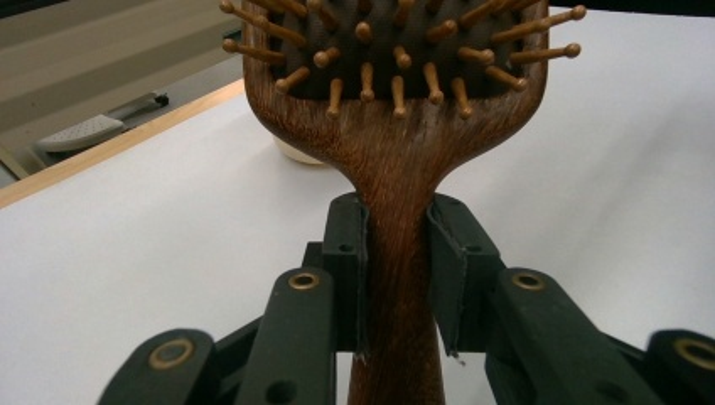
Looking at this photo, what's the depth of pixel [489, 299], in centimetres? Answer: 6.7 cm
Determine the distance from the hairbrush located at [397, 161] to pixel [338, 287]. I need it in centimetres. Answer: 3.1 cm
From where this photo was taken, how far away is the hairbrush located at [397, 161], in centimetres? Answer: 8.2 cm
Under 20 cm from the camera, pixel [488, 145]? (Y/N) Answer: Y
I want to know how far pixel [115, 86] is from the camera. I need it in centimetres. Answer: 121.5 cm
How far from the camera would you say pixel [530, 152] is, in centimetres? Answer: 27.3 cm
